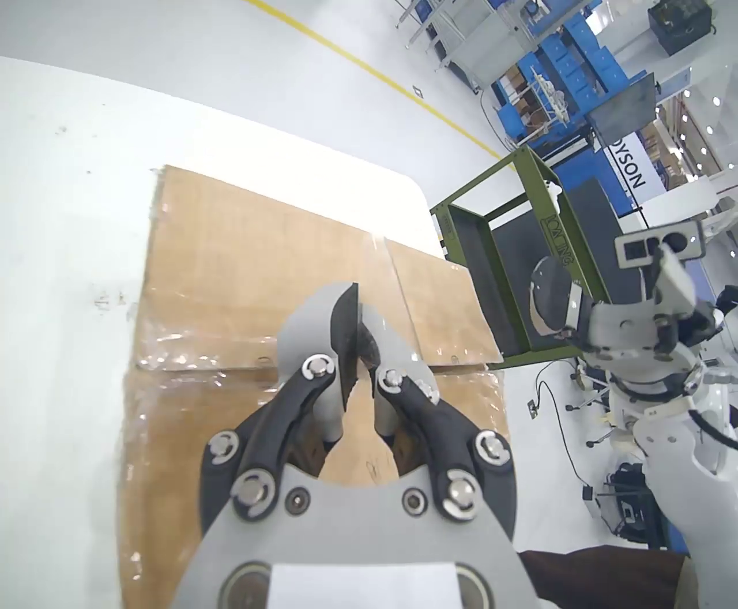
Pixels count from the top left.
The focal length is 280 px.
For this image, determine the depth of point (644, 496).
216 centimetres
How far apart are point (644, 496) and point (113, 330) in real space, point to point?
375 centimetres
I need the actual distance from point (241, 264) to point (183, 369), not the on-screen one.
7 centimetres
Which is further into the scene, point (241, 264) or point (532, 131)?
Point (532, 131)
